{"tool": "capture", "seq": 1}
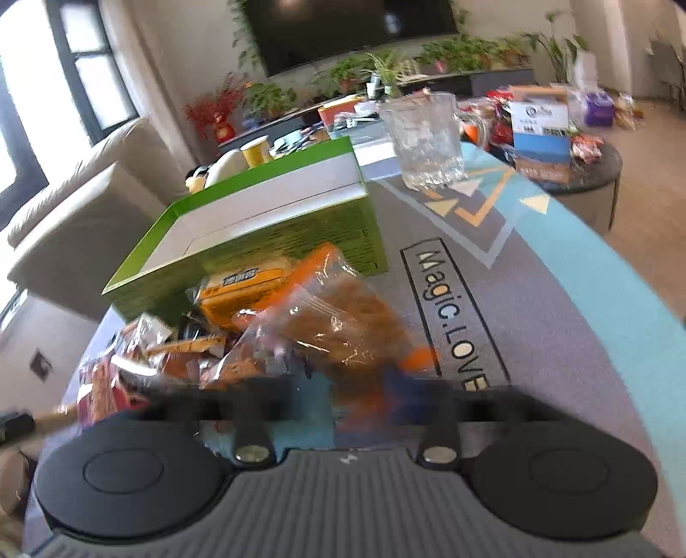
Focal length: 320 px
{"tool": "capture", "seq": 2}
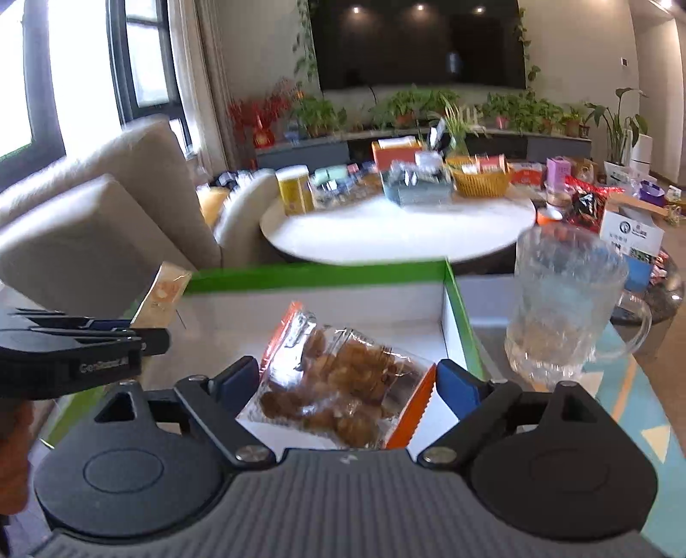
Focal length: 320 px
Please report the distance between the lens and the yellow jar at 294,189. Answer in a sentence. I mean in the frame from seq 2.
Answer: The distance between the lens and the yellow jar at 294,189 is 0.80 metres.
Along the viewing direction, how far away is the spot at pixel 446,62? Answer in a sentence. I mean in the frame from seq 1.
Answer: The spot at pixel 446,62 appears at a camera distance of 1.97 metres.
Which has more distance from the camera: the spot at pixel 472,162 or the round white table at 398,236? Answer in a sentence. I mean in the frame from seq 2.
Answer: Comparing the round white table at 398,236 with the spot at pixel 472,162, the object at greater depth is the spot at pixel 472,162.
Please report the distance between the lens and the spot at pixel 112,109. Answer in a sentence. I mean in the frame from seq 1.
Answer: The spot at pixel 112,109 has a depth from the camera of 1.53 metres.
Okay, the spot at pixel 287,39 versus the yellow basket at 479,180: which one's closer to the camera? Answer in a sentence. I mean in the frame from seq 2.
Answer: Of the spot at pixel 287,39 and the yellow basket at 479,180, the one in front from the camera's view is the yellow basket at 479,180.
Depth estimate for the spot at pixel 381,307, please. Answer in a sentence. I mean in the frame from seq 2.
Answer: The distance from the camera to the spot at pixel 381,307 is 0.29 metres.
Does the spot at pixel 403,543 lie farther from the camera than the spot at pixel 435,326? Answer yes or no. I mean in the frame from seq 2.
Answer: No.
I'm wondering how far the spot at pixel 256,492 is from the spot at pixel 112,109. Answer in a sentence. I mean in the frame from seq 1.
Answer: The spot at pixel 256,492 lies at a distance from the spot at pixel 112,109 of about 2.54 metres.
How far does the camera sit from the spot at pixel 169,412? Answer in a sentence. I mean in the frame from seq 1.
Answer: The distance between the lens and the spot at pixel 169,412 is 0.07 metres.
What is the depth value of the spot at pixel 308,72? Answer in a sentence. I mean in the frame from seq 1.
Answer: The estimated depth of the spot at pixel 308,72 from the camera is 2.07 metres.
